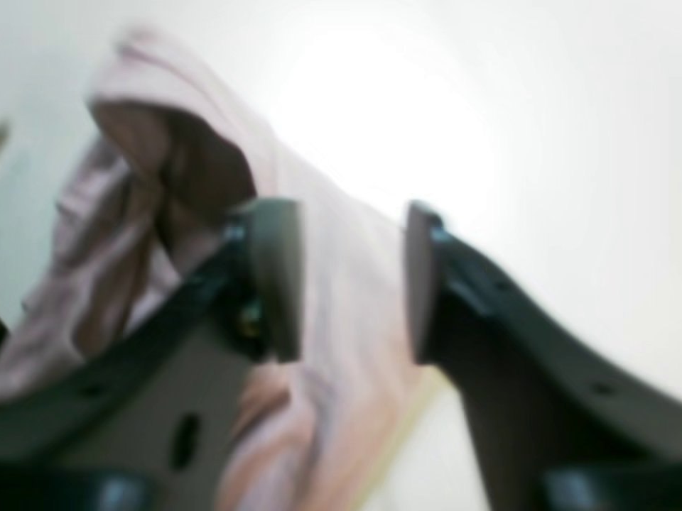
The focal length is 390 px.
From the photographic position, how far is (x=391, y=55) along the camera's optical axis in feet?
0.873

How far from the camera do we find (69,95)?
0.261m

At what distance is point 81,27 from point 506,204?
0.315m

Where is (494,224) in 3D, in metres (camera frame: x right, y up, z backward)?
(0.090, 0.018, -0.227)

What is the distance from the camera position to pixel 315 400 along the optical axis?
192 millimetres

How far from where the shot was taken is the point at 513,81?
259mm

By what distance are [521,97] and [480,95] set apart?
0.090 feet

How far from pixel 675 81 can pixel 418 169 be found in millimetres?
195

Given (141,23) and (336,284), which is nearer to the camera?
(336,284)

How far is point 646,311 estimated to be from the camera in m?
0.209

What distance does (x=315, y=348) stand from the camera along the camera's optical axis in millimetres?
199

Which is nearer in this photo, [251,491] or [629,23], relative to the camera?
[251,491]

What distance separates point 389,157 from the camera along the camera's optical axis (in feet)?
0.792

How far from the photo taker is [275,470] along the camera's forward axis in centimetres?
18.2

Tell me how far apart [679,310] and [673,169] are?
9.2cm

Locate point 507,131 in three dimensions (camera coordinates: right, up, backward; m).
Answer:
(0.107, 0.080, -0.247)
